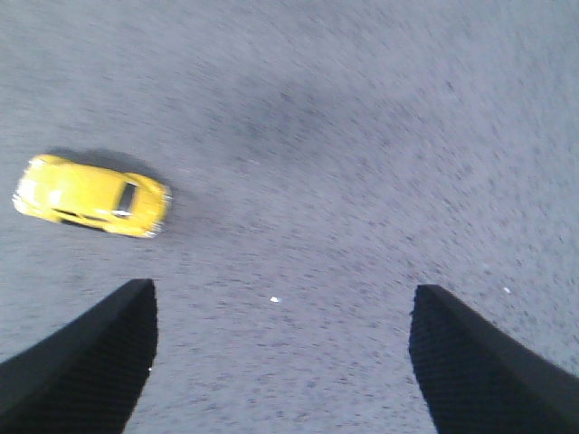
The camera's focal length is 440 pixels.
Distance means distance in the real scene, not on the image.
**Question:** need distance pixel [426, 212] to pixel [445, 148]
**Answer:** It's about 0.055 metres.

**Question:** How far is pixel [386, 112] from me, looking through this camera?
**Answer:** Roughly 0.361 metres from the viewpoint.

**Question:** Report the depth value at pixel [130, 26].
**Answer:** About 0.379 metres from the camera.

**Question:** What's the straight distance from pixel [539, 99] over to pixel [386, 112]?
**Answer:** 0.124 metres

**Question:** distance camera pixel [484, 67]
**Answer:** Maybe 0.369 metres.

**Question:** How far does pixel [328, 346] lie from the point of view of this shot?
**Answer:** Close to 0.320 metres.

**Question:** So how far away from us is pixel [445, 148] in this picture?
**Answer:** Depth: 0.354 metres.

